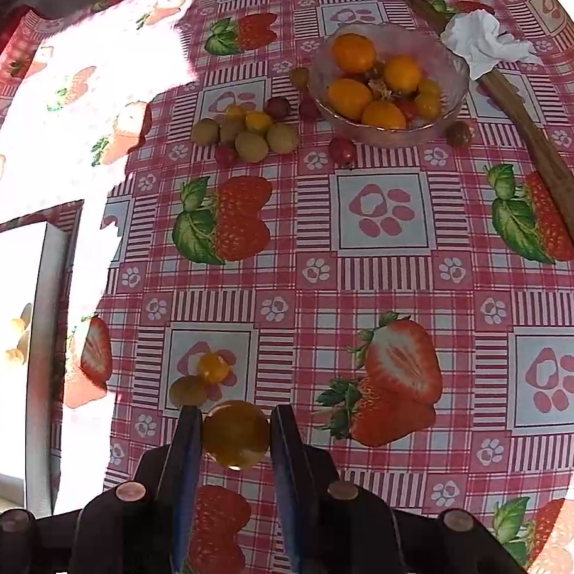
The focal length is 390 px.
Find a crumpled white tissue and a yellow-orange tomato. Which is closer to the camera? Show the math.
Crumpled white tissue: pixel (486, 40), depth ~ 21.3 cm
Yellow-orange tomato: pixel (236, 434), depth ~ 11.8 cm
Compare the depths: 11.8 < 21.3
Closer to the camera: yellow-orange tomato
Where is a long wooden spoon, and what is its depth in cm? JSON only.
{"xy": [539, 156], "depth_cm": 21.1}
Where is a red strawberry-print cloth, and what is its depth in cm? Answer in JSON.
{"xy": [376, 219], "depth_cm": 26.0}
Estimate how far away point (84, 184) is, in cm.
37.2
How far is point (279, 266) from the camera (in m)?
0.278
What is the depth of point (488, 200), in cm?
23.0
